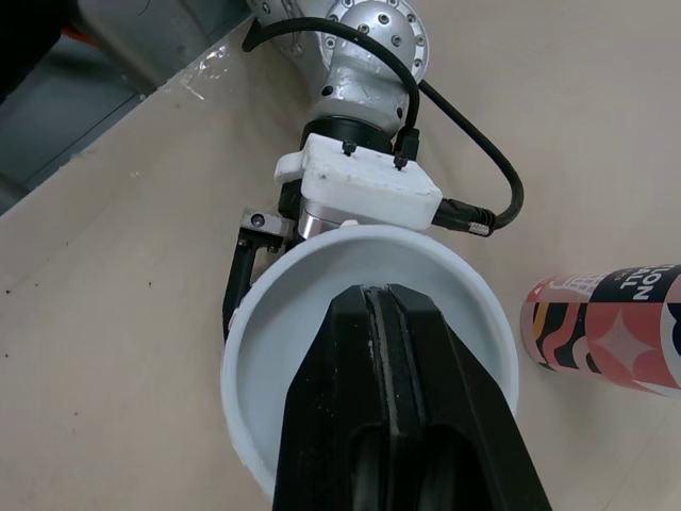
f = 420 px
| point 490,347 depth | 92 millimeters |
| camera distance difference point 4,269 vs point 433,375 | 146 millimeters |
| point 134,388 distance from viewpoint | 217 millimeters |
